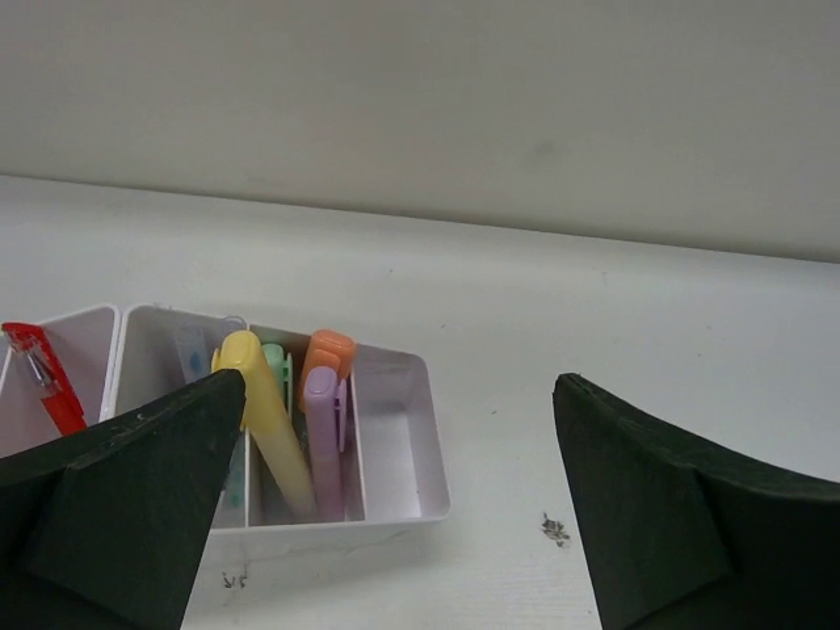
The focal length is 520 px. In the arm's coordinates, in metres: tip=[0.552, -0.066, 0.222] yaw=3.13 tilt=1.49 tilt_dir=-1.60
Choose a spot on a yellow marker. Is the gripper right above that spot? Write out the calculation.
Yellow marker: pixel (267, 419)
Going straight down, the gripper lands at: (355, 492)
Gap right in the picture ≈ -0.041 m
Gap up in the picture ≈ 0.016 m
Picture right, in the arm's axes = (cos(yaw), sin(yaw)) = (cos(3.13), sin(3.13)) = (-1.000, 0.012)
Picture up, in the arm's axes = (-sin(yaw), cos(yaw)) = (-0.012, -1.000)
Move = gap right * picture right + gap up * picture up = -0.041 * (-1.000, 0.012) + 0.016 * (-0.012, -1.000) = (0.041, -0.016) m
Target = tip + move = (0.552, -0.066) + (0.041, -0.016) = (0.593, -0.082) m
Distance to move = sqrt(0.041^2 + (-0.016)^2) = 0.044 m
Lined up (within 0.02 m)? 0.044 >= 0.02, so no
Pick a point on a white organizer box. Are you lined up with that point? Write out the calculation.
White organizer box: pixel (121, 364)
Going straight down, the gripper lands at: (355, 492)
Gap right in the picture ≈ -0.098 m
Gap up in the picture ≈ 0.029 m
Picture right, in the arm's axes = (cos(yaw), sin(yaw)) = (cos(3.13), sin(3.13)) = (-1.000, 0.012)
Picture up, in the arm's axes = (-sin(yaw), cos(yaw)) = (-0.012, -1.000)
Move = gap right * picture right + gap up * picture up = -0.098 * (-1.000, 0.012) + 0.029 * (-0.012, -1.000) = (0.098, -0.030) m
Target = tip + move = (0.552, -0.066) + (0.098, -0.030) = (0.650, -0.096) m
Distance to move = sqrt(0.098^2 + (-0.030)^2) = 0.102 m
Lined up (within 0.02 m)? 0.102 >= 0.02, so no
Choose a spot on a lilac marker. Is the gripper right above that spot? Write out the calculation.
Lilac marker: pixel (322, 381)
Going straight down, the gripper lands at: (355, 492)
Gap right in the picture ≈ -0.020 m
Gap up in the picture ≈ 0.041 m
Picture right, in the arm's axes = (cos(yaw), sin(yaw)) = (cos(3.13), sin(3.13)) = (-1.000, 0.012)
Picture up, in the arm's axes = (-sin(yaw), cos(yaw)) = (-0.012, -1.000)
Move = gap right * picture right + gap up * picture up = -0.020 * (-1.000, 0.012) + 0.041 * (-0.012, -1.000) = (0.020, -0.041) m
Target = tip + move = (0.552, -0.066) + (0.020, -0.041) = (0.572, -0.107) m
Distance to move = sqrt(0.020^2 + (-0.041)^2) = 0.046 m
Lined up (within 0.02 m)? 0.046 >= 0.02, so no
